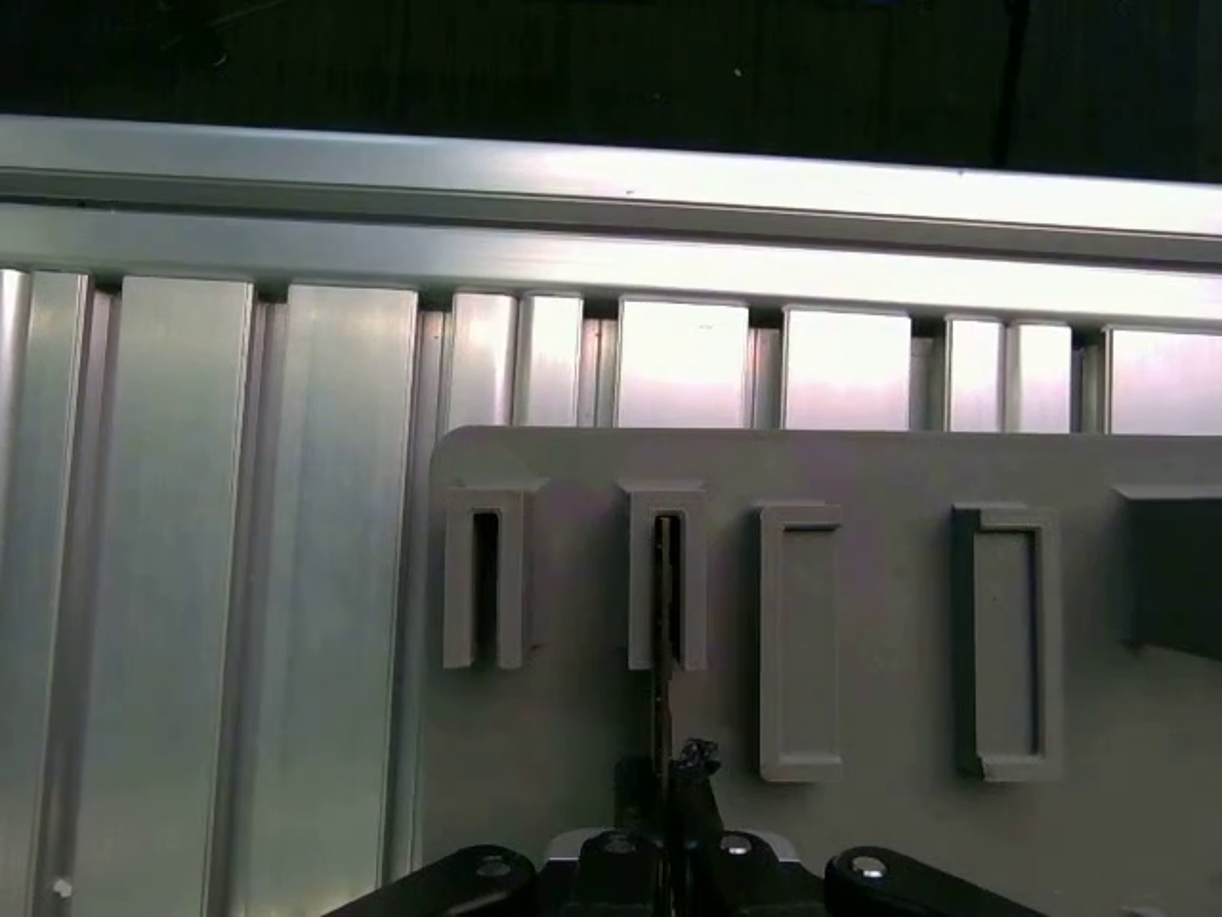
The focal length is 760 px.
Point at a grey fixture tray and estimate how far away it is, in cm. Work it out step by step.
Position in the image: (919, 677)
Edges: (821, 862), (828, 434)
Span in pixels = √((828 − 821)² + (862 − 434)²) = 428 px
Real span ≈ 9.7 cm
Distance from the camera = focal length × real span ÷ span in pixels = 760 × 9.7 ÷ 428 = 17.2 cm
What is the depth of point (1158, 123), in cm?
103.5
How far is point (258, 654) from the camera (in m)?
0.17
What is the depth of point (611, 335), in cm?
18.3
